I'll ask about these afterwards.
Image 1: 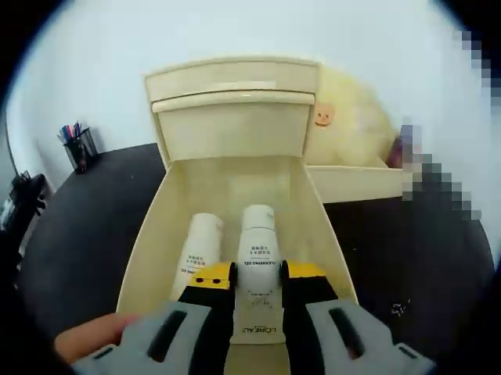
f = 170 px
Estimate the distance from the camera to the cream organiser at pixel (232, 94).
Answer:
Roughly 10.6 centimeters
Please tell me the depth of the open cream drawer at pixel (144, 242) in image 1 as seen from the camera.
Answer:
Roughly 8.8 centimeters
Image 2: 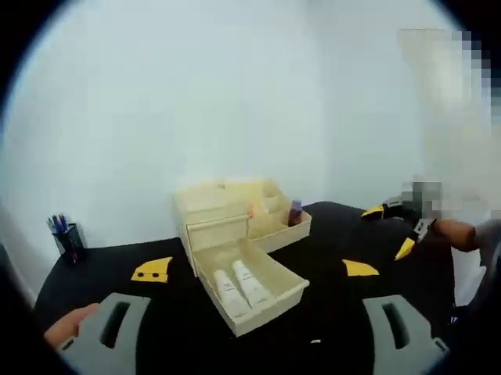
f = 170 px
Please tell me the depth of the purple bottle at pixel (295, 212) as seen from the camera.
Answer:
Roughly 46.0 centimeters
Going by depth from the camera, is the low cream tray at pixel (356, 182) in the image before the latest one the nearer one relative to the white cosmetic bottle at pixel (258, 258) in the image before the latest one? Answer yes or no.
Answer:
No
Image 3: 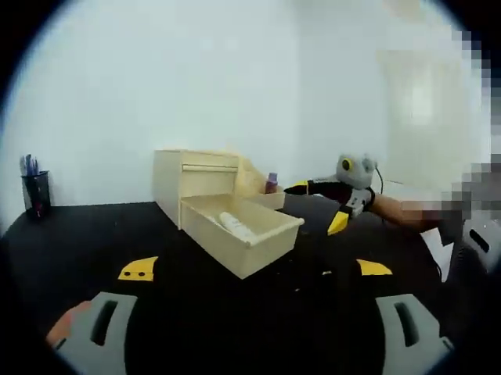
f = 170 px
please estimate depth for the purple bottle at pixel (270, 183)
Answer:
Roughly 50.9 centimeters
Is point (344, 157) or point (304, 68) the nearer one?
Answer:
Point (344, 157)
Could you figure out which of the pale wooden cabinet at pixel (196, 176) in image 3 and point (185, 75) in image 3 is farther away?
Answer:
Point (185, 75) in image 3
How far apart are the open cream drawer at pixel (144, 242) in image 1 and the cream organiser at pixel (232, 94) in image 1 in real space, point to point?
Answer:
Roughly 12.0 centimeters
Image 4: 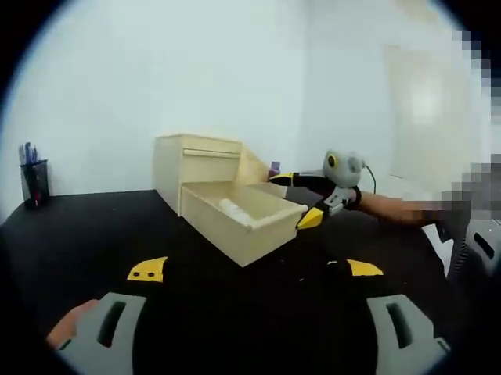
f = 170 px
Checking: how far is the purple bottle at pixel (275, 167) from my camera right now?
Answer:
Roughly 49.9 centimeters
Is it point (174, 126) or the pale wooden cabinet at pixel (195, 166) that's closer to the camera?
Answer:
The pale wooden cabinet at pixel (195, 166)
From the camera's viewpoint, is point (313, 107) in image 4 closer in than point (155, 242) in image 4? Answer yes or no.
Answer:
No
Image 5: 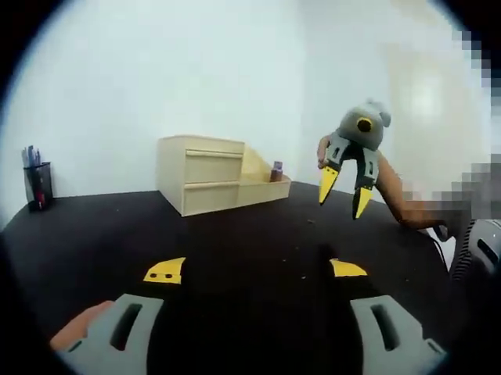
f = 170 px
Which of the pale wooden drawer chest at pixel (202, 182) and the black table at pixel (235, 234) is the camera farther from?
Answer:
The pale wooden drawer chest
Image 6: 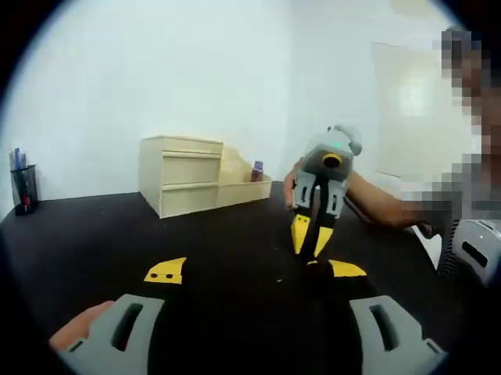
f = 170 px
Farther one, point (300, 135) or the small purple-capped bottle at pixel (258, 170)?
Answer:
Point (300, 135)
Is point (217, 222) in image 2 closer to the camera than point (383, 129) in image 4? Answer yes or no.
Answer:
Yes
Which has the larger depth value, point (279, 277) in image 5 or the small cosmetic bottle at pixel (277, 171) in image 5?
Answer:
The small cosmetic bottle at pixel (277, 171) in image 5
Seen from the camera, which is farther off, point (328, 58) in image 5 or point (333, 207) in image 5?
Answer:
Point (328, 58) in image 5
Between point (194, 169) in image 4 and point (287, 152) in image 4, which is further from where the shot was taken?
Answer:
Point (287, 152) in image 4
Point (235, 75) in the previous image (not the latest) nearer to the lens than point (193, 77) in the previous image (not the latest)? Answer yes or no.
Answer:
No
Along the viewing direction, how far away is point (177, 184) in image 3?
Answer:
Roughly 27.5 centimeters
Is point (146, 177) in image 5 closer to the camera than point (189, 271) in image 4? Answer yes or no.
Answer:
No
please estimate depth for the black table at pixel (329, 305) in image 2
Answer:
Roughly 20.6 centimeters
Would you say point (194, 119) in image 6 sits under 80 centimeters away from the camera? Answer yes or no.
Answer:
Yes
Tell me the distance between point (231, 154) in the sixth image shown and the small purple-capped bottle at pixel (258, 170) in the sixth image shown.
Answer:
Roughly 16.8 centimeters
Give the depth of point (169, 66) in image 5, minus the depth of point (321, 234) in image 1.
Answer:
23.1 centimeters
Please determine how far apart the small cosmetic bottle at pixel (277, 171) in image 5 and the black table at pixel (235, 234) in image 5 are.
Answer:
Roughly 29.5 centimeters
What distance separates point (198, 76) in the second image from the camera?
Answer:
Roughly 40.8 centimeters
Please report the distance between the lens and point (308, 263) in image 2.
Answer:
Roughly 33.7 centimeters
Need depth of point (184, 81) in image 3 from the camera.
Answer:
Roughly 39.6 centimeters
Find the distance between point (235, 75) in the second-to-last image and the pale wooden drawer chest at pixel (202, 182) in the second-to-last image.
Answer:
Roughly 44.3 centimeters
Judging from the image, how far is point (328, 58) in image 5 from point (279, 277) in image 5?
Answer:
Roughly 107.1 centimeters
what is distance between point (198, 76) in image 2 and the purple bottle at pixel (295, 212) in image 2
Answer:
Roughly 50.7 centimeters
